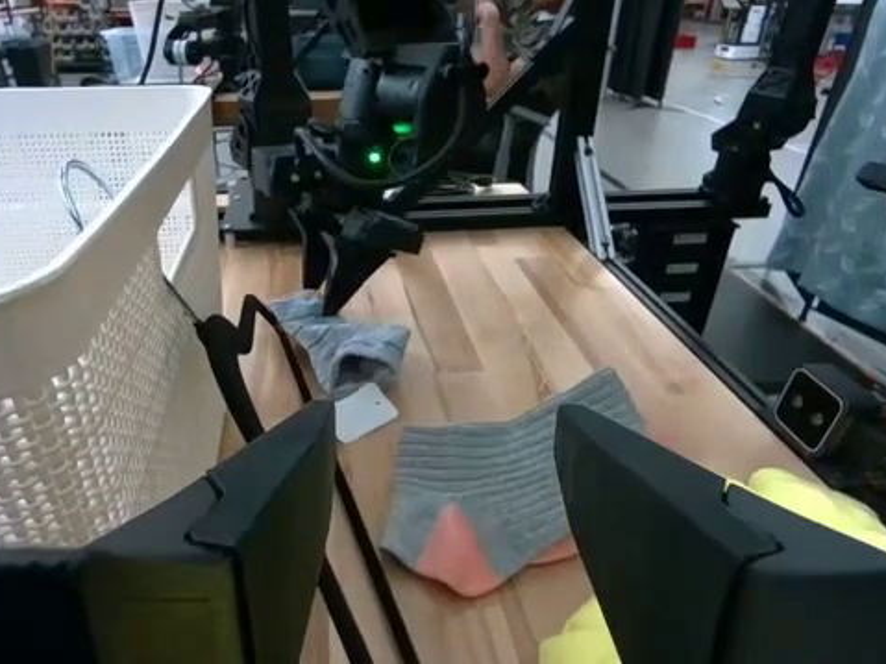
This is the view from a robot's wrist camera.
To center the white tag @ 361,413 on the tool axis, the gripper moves 1.3 in left and 5.8 in down.
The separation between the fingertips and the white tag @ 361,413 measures 13.2 in.
